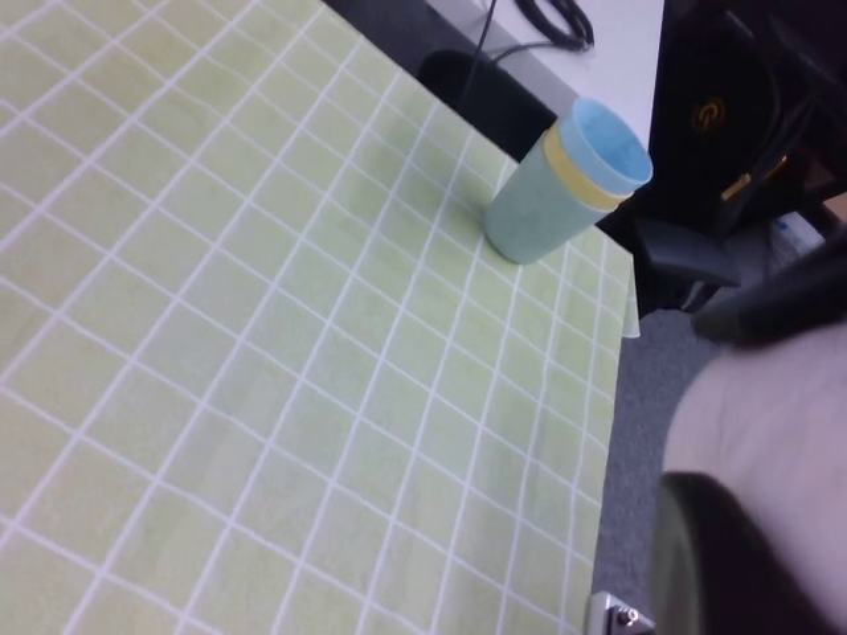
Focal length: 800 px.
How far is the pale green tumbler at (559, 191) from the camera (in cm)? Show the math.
Actual size ~ 12.3 cm
Edges: (497, 251), (627, 126)
Size in the image = sqrt((627 - 497)**2 + (251 - 126)**2) = 180 px
Distance = focal length * actual size / size in the image = 800 * 12.3 / 180 = 54.7 cm
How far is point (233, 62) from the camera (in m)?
0.535
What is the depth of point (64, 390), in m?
0.339
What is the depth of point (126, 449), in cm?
33.9
